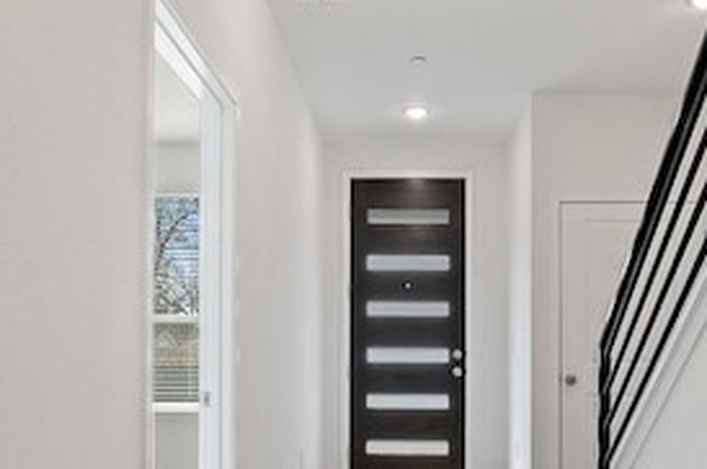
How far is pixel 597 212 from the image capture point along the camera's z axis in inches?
205

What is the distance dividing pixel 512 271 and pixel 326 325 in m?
1.36

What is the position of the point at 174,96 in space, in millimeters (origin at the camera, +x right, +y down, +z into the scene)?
(-1115, -840, 5714)

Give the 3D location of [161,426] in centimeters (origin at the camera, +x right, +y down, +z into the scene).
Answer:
(-145, 146, 650)

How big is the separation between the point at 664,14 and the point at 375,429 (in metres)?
3.47

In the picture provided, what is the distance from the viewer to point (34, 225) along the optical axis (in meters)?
1.48

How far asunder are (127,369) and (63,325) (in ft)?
1.24

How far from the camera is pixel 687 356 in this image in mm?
2354

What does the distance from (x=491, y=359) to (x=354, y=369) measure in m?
0.99

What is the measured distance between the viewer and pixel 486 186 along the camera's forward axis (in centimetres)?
633

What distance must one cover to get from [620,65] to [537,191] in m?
0.86

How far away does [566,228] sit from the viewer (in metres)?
5.18

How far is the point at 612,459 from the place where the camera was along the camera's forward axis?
10.1 feet

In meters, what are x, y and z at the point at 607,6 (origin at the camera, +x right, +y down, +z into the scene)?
(1.13, -0.99, 3.94)

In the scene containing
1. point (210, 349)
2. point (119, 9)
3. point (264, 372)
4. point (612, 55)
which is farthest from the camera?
point (612, 55)

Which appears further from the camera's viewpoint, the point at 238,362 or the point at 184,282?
the point at 184,282

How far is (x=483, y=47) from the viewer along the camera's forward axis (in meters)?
4.43

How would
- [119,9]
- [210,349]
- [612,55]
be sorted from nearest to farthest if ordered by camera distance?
[119,9] < [210,349] < [612,55]

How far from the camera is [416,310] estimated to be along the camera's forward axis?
626 cm

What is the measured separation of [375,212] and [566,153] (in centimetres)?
164

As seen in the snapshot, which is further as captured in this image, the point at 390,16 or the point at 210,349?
the point at 390,16

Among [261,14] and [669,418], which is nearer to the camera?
[669,418]

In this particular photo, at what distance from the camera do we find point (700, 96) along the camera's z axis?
8.03 ft
